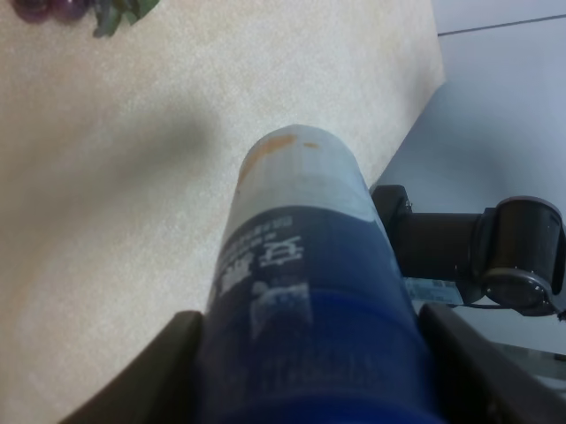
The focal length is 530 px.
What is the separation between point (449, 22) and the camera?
0.657 metres

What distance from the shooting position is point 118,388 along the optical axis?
8.0 centimetres

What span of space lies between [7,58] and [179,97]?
103 mm

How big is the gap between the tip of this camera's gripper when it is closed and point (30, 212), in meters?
0.199

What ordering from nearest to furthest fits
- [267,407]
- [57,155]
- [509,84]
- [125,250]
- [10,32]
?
[267,407]
[10,32]
[57,155]
[125,250]
[509,84]

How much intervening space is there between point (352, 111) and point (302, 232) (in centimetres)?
41.6

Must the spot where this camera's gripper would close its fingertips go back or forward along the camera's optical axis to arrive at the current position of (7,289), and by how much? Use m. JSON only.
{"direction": "forward", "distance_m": 0.143}

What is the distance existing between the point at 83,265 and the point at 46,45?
116mm

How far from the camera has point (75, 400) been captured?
305 mm

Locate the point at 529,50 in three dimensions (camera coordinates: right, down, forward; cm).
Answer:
(28.1, -19.2, 63.1)

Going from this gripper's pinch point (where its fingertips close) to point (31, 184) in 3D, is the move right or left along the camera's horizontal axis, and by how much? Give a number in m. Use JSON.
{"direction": "left", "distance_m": 0.130}

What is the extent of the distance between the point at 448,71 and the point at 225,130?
1.399 ft

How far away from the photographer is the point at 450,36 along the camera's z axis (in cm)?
66.4

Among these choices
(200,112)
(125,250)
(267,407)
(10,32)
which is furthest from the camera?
(200,112)

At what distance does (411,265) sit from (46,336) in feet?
1.081

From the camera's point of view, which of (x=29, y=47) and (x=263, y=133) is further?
(x=263, y=133)

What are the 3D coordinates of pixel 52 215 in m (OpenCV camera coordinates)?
(-0.122, 0.000, 0.279)

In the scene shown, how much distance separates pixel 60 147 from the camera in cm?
27.6

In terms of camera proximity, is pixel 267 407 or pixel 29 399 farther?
pixel 29 399

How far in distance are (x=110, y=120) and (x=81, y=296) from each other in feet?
0.323

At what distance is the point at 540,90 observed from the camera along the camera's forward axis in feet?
2.144

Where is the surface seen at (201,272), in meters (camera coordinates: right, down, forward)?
(-0.060, 0.039, 0.369)

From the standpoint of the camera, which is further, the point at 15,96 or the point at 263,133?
the point at 263,133

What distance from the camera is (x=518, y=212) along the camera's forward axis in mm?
442

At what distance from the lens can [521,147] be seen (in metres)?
0.712

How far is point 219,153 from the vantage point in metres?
0.368

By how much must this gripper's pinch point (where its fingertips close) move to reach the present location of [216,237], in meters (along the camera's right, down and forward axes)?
(-0.054, -0.015, 0.251)
